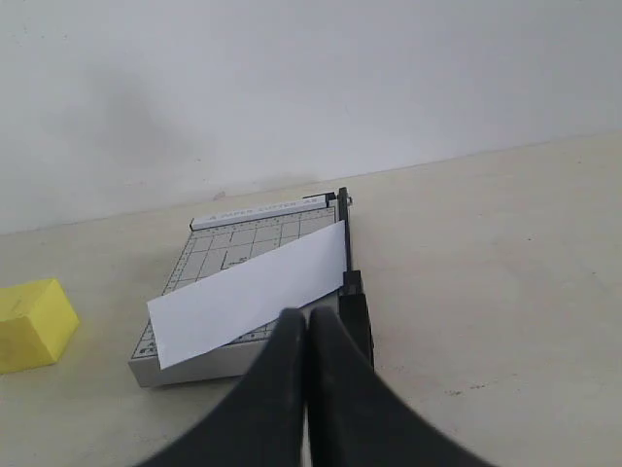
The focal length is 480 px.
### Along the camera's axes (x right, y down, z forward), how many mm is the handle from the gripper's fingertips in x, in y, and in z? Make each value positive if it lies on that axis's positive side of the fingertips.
(36, 42, 232)

